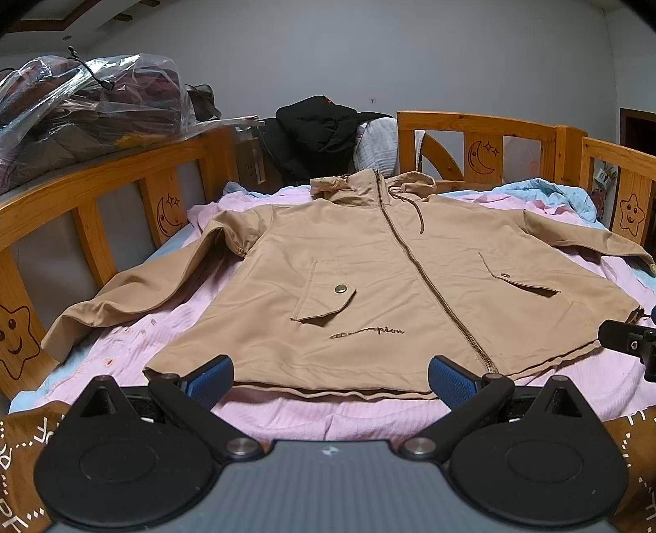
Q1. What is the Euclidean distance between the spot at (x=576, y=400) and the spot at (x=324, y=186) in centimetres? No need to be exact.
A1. Roughly 65 cm.

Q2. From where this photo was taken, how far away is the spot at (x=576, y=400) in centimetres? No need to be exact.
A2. Looks like 7 cm.

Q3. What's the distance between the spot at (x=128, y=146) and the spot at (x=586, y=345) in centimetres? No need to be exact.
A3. Straight line: 77 cm.

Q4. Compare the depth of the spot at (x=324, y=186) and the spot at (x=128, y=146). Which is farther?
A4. The spot at (x=324, y=186) is further.

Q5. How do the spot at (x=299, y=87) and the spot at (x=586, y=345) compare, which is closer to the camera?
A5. the spot at (x=586, y=345)

